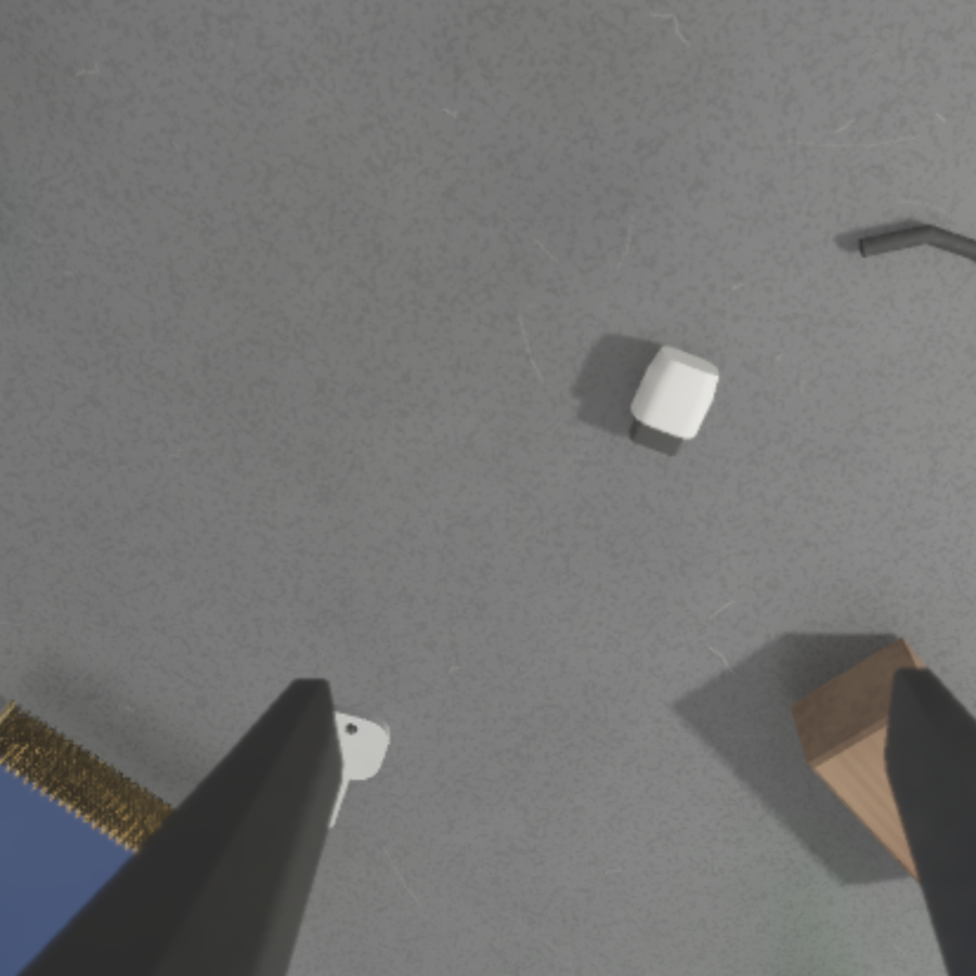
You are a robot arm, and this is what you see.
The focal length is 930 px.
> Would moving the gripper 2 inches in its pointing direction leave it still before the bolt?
yes
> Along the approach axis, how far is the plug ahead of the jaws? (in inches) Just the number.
4.7
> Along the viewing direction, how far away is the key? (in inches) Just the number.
10.7
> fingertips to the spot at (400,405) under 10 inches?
yes
